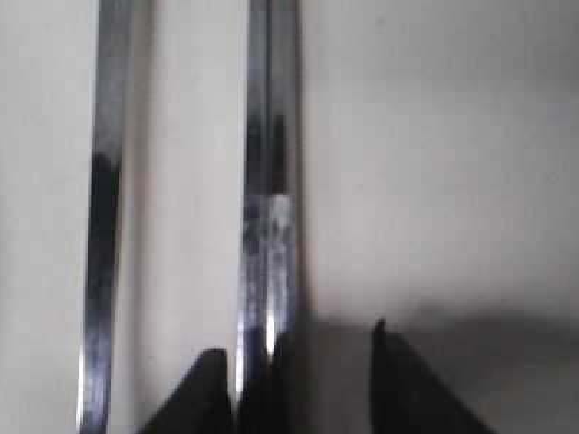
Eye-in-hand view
Which is farther from the spot the photo was taken from, pixel (563, 12) or pixel (10, 370)?
a) pixel (10, 370)
b) pixel (563, 12)
a
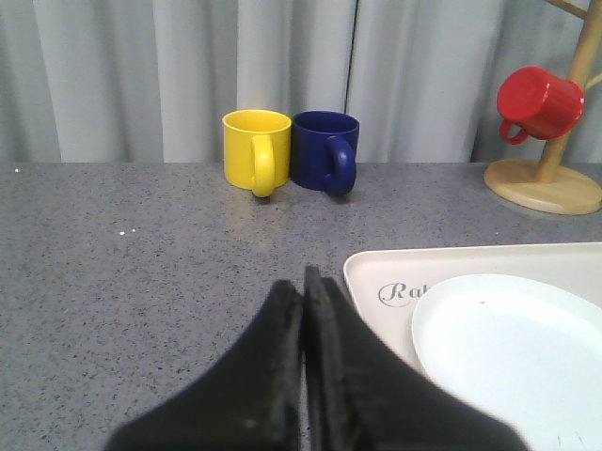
Which is farther from the spot the photo was taken from, pixel (584, 324) or pixel (526, 23)?
a) pixel (526, 23)
b) pixel (584, 324)
a
